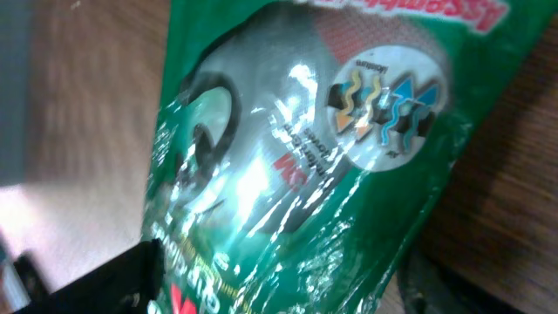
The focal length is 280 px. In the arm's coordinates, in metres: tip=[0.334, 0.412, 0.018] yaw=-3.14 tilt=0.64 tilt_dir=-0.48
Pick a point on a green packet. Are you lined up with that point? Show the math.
Green packet: pixel (330, 95)
Where the gripper would land, going straight down: (285, 252)
Offset right in the picture ≈ 0.015 m
Offset up in the picture ≈ 0.054 m
Picture right, in the arm's axes = (cos(yaw), sin(yaw)) = (cos(-3.14), sin(-3.14)) = (-1.000, -0.002)
Picture up, in the arm's axes = (-sin(yaw), cos(yaw)) = (0.002, -1.000)
Move = offset right × picture right + offset up × picture up = 0.015 × (-1.000, -0.002) + 0.054 × (0.002, -1.000) = (-0.015, -0.054) m
New position = tip + move = (0.334, 0.412) + (-0.015, -0.054) = (0.319, 0.358) m
Length of the move = √((-0.015)² + (-0.054)²) = 0.056 m
Lined up (within 0.02 m)? 0.056 ≥ 0.02, so no
